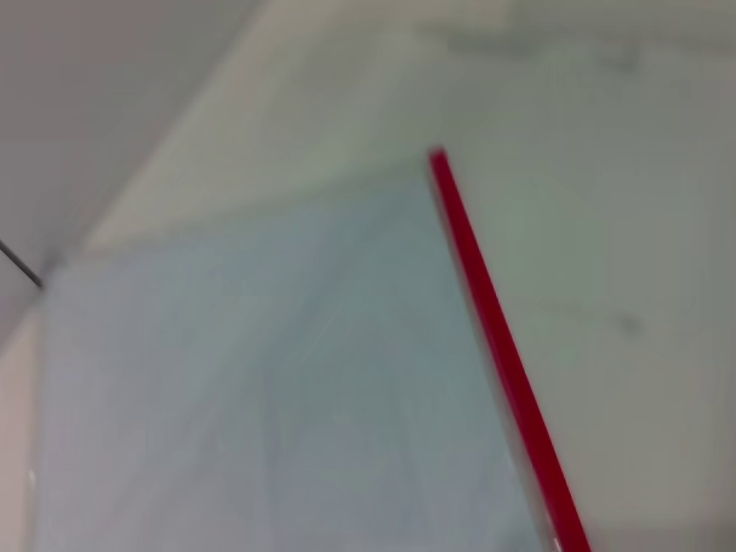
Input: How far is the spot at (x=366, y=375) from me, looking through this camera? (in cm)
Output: I'd estimate 33.9 cm.
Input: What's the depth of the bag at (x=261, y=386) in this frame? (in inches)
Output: I'd estimate 13.7 in.
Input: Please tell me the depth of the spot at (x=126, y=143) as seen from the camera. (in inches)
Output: Around 17.0 in.
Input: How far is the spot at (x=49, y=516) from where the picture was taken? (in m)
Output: I'd say 0.338 m.
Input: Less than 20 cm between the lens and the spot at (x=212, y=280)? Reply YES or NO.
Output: NO
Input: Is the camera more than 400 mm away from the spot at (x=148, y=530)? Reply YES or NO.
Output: NO
